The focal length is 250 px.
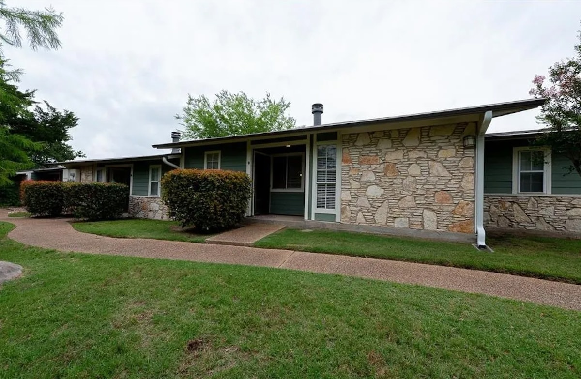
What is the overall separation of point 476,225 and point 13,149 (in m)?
7.63

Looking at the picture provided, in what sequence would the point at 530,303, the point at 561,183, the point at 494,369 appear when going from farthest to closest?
the point at 561,183 → the point at 530,303 → the point at 494,369

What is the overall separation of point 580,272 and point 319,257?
3614 millimetres

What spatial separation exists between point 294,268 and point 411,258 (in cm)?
200

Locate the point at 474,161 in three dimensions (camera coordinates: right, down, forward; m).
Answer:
(3.98, -0.61, 5.32)

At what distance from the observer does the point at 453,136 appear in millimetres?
5520

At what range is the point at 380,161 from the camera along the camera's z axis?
620 centimetres

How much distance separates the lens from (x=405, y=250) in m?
4.52

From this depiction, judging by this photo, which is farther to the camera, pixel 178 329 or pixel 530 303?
pixel 530 303

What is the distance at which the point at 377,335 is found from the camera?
6.57ft

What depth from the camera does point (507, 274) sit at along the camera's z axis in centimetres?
350

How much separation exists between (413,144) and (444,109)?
96cm

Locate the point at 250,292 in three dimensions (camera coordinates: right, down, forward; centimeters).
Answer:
(-45, 115, 275)

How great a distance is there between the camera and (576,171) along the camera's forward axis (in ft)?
18.8

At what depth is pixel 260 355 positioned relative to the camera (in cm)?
183

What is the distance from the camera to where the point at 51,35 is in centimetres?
286

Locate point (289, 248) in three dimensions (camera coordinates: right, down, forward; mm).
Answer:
(-14, 1154, 4812)

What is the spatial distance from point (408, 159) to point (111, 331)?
6.10 meters

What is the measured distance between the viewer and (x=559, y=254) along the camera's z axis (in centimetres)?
445

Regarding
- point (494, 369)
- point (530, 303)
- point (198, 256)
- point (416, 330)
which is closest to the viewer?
point (494, 369)

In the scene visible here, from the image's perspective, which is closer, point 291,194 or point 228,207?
point 228,207

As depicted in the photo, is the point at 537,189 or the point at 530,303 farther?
the point at 537,189

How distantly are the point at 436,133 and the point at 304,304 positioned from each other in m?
5.13
